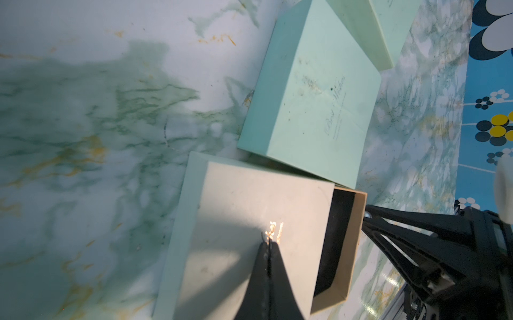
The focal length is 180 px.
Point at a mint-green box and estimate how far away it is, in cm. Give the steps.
Location: (319, 79)
Endpoints: (295, 167), (341, 22)
Span in the image = √((341 - 295)² + (167 - 22)²) = 152 px
Physical span ≈ 9.1 cm
Depth = focal length · physical span / span in the image = 180 · 9.1 / 152 = 10.8 cm
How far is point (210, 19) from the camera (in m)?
0.10
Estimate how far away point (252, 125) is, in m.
0.11
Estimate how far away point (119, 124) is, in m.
0.09
